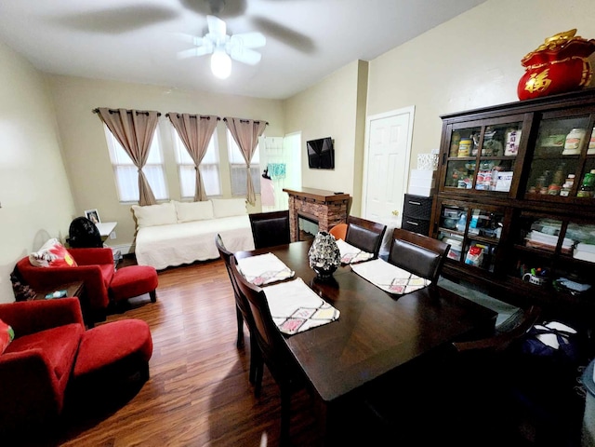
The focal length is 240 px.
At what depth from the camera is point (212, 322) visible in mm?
2264

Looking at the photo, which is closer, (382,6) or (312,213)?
(382,6)

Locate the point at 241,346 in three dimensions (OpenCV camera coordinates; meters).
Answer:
(-0.46, 1.01, 1.94)

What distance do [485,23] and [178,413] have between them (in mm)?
3599

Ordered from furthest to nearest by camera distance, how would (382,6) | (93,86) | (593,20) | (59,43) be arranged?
(93,86) → (59,43) → (382,6) → (593,20)

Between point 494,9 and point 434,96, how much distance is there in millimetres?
670

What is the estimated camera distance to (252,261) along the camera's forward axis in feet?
5.77

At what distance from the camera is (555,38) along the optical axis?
1.36 meters

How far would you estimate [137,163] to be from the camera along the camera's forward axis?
3811mm

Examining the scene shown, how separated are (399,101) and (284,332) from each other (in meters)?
2.77

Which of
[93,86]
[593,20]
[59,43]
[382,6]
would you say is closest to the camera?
[593,20]

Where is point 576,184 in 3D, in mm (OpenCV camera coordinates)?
(1595, -220, 1353)

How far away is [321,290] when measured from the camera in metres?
1.38

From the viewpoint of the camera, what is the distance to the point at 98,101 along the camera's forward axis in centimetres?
350

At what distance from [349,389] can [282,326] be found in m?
0.38

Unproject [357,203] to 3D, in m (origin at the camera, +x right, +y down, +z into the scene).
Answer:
(0.86, -0.29, 3.41)

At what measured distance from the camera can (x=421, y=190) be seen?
239 centimetres

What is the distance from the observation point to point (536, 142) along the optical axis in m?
1.52

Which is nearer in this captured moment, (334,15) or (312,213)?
(334,15)

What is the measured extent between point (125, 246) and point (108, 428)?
3.29 m

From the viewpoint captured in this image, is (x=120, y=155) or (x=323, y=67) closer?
(x=323, y=67)

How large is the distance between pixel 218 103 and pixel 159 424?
4.41 m

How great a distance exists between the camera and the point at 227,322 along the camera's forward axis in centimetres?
226
